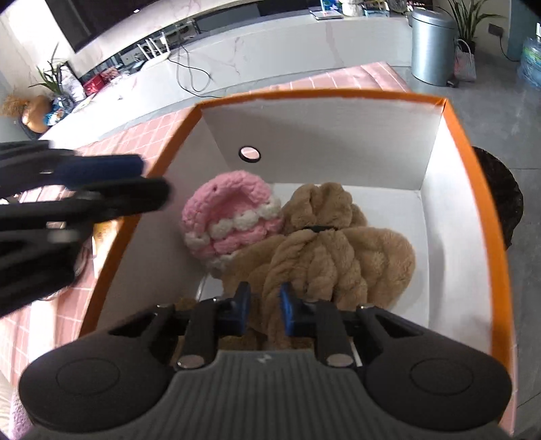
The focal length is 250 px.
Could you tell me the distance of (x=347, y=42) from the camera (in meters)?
1.034

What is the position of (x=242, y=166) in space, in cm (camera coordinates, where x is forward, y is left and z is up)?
(26.7, 2.7, 6.7)

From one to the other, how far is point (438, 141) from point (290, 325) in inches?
7.34

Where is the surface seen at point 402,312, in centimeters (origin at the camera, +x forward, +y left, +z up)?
(18.0, -11.2, -7.0)

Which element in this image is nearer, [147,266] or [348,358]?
[348,358]

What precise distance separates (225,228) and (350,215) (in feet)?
0.314

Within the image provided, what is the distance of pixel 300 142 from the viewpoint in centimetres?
22.2

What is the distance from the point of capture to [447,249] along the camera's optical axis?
150 millimetres

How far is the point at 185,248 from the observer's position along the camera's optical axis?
0.208 m

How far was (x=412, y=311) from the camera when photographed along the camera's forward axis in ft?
0.586

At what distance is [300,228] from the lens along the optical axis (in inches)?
7.31

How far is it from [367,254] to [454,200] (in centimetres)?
7.5

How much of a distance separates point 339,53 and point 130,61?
4.570 ft

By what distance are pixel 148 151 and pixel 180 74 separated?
1.165 meters

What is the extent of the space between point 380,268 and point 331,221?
5.1 centimetres

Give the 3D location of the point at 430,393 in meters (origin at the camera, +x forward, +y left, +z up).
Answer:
(0.044, -0.042, -0.042)

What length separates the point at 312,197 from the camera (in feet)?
0.639

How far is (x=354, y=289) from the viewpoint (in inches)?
5.91

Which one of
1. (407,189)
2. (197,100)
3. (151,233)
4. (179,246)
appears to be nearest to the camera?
(151,233)

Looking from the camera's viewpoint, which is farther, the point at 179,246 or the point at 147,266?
the point at 179,246

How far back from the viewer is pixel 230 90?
130.8 cm

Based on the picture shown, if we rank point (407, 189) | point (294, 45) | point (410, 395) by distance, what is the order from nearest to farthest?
point (410, 395) → point (407, 189) → point (294, 45)
